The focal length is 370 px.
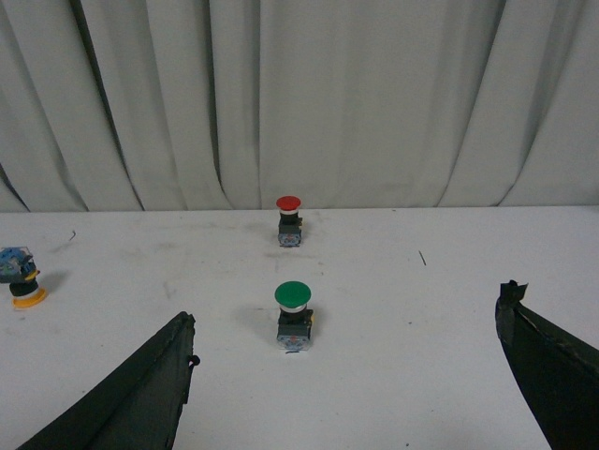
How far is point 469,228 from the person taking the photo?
2.108 ft

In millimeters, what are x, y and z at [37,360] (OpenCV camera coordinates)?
(-292, 146, 411)

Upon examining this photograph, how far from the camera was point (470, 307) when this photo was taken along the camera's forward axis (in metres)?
0.47

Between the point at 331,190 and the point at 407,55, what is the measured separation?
0.25 m

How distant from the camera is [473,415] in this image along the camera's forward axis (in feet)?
1.14

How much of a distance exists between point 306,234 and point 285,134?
0.552 ft

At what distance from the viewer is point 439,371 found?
391mm

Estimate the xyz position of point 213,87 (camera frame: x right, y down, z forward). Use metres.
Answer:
(-0.133, -0.220, 0.576)

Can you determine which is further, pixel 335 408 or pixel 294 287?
pixel 294 287

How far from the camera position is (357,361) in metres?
0.40

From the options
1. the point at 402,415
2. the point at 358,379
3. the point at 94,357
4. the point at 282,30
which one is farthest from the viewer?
the point at 282,30

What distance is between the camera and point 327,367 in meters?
0.40

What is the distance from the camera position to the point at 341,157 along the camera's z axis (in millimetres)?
633

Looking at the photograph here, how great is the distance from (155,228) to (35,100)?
269mm

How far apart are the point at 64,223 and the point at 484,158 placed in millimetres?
753

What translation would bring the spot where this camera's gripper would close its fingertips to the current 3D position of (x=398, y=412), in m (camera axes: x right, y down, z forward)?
(0.086, 0.151, 0.253)

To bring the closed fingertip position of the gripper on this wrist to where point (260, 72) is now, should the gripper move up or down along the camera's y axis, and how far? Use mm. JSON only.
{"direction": "up", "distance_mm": 251}

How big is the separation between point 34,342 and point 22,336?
0.02 meters

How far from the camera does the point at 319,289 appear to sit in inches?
20.03

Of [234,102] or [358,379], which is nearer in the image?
[358,379]

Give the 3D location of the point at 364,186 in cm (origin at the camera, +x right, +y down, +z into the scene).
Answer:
(11.6, -7.8, 66.9)

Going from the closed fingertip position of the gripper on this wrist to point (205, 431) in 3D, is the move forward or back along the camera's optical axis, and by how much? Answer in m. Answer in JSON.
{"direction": "forward", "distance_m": 0.238}

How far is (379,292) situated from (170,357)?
0.44 meters

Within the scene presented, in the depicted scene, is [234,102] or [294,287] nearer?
[294,287]

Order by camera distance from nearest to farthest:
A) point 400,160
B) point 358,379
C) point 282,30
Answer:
point 358,379
point 282,30
point 400,160

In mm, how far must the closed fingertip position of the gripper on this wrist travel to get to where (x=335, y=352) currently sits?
337

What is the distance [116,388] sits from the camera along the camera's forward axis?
7.1 centimetres
